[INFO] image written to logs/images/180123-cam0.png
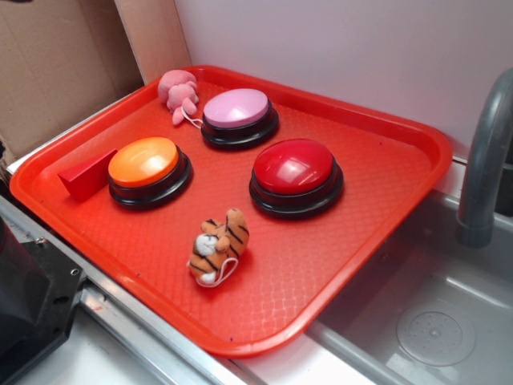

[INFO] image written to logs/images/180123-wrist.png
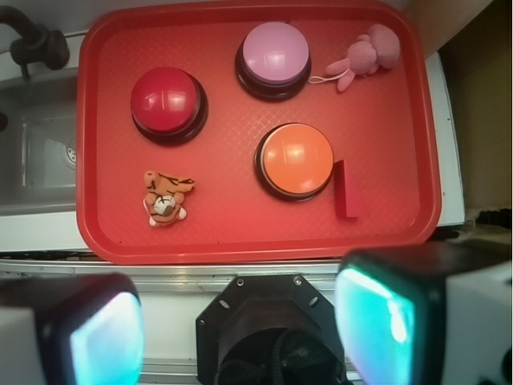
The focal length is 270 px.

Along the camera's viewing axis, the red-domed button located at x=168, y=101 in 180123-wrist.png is 26.4cm out.
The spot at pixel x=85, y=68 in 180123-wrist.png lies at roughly 29.3cm from the camera.
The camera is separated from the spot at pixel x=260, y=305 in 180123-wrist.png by 24.3cm.
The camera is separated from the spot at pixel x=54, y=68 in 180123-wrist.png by 30.6cm.
